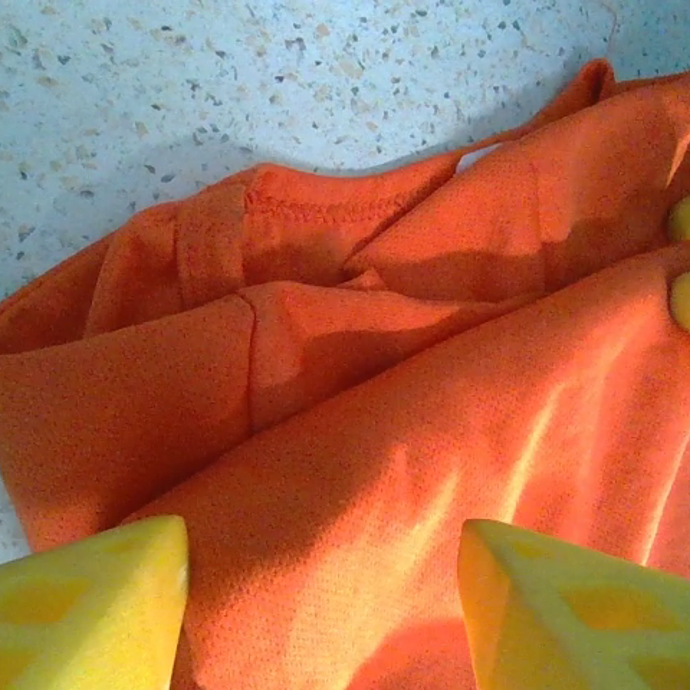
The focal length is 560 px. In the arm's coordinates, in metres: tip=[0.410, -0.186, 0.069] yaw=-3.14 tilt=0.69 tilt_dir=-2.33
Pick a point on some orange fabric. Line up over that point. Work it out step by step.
Orange fabric: at (329, 370)
Where the gripper would land: (307, 539)
Error right in the image ≈ 0.020 m
Error up in the image ≈ 0.028 m
Image right, in the arm's axes = (cos(yaw), sin(yaw)) = (cos(-3.14), sin(-3.14)) = (-1.000, -0.002)
Image up, in the arm's axes = (-sin(yaw), cos(yaw)) = (0.002, -1.000)
Move = error right * image right + error up * image up = 0.020 * (-1.000, -0.002) + 0.028 * (0.002, -1.000) = (-0.020, -0.028) m
Goal = tip + move = (0.410, -0.186) + (-0.020, -0.028) = (0.390, -0.214) m
Distance to move = sqrt((-0.020)^2 + (-0.028)^2) = 0.034 m
Lined up before moving (within 0.02 m)? 0.034 >= 0.02, so no
